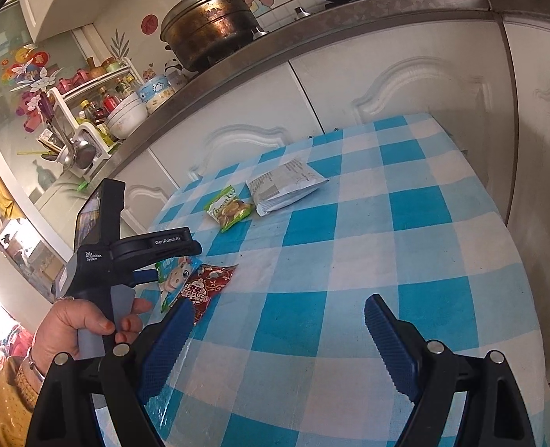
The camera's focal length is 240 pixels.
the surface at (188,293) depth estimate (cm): 23
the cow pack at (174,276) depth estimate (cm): 28
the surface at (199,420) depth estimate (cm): 14
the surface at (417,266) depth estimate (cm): 16
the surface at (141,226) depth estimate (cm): 82
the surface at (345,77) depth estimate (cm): 34
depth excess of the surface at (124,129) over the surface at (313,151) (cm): 15
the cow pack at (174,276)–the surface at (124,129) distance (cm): 51
